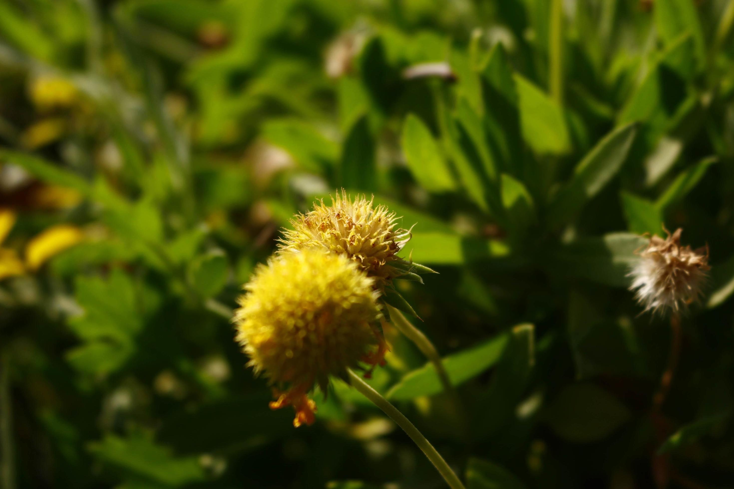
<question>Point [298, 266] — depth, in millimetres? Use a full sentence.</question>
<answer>The z-distance from the camera to point [298, 266] is 134 millimetres.</answer>
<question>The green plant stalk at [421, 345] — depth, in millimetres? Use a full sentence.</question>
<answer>The z-distance from the camera to the green plant stalk at [421, 345] is 158 millimetres.</answer>
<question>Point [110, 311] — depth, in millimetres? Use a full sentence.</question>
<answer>The z-distance from the camera to point [110, 311] is 213 millimetres.</answer>
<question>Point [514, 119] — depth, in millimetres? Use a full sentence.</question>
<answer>The z-distance from the camera to point [514, 119] is 186 millimetres.</answer>
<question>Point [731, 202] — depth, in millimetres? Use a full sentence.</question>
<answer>The z-distance from the camera to point [731, 202] is 194 millimetres.</answer>
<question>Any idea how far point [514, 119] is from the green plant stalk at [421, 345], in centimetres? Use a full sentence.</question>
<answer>The distance of point [514, 119] from the green plant stalk at [421, 345] is about 5.9 centimetres.</answer>
